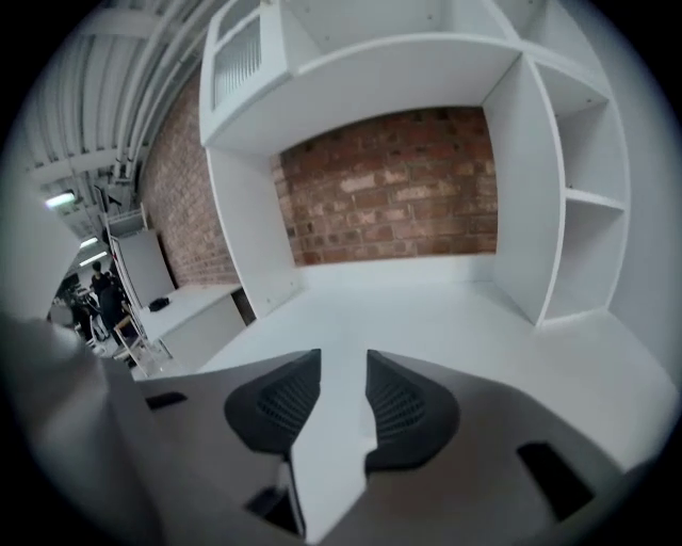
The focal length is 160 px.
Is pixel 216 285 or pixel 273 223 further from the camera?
pixel 216 285

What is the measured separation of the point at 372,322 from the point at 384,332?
0.142 ft

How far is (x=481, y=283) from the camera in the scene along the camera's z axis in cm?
39.8

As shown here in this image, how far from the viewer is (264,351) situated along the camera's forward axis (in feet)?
1.063

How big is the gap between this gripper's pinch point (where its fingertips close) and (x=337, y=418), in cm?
16.3

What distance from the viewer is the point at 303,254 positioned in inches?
27.13

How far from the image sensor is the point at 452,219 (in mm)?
446

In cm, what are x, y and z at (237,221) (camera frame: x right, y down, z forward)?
(-30.0, -14.4, 39.3)

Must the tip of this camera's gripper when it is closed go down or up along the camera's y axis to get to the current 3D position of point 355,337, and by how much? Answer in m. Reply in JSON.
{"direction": "down", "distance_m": 0.085}

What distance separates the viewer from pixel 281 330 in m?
0.393

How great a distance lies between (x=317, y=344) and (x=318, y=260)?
1.340ft

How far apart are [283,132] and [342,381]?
2.034 ft

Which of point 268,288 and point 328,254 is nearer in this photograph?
point 268,288

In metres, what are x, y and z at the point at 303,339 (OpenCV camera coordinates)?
(-0.092, 0.154, 0.347)

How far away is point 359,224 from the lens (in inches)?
21.92

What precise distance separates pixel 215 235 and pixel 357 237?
93.1 centimetres

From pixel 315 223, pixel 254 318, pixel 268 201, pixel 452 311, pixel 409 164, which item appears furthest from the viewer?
pixel 254 318

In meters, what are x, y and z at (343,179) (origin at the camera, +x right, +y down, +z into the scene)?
(0.001, -0.322, 0.512)

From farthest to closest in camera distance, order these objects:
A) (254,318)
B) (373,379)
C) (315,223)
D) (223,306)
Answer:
1. (254,318)
2. (223,306)
3. (315,223)
4. (373,379)

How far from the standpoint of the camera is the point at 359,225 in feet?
1.833

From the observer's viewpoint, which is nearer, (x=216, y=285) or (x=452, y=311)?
(x=452, y=311)

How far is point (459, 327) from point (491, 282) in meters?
0.259

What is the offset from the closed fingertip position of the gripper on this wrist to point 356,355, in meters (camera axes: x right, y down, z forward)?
(0.031, 0.103, 0.173)

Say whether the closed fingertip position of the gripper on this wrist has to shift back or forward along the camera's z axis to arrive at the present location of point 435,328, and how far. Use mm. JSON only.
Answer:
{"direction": "forward", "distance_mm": 188}

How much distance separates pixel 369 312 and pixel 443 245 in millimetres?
344

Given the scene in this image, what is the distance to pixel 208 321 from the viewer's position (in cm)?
71.5

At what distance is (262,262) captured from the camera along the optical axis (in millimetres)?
481
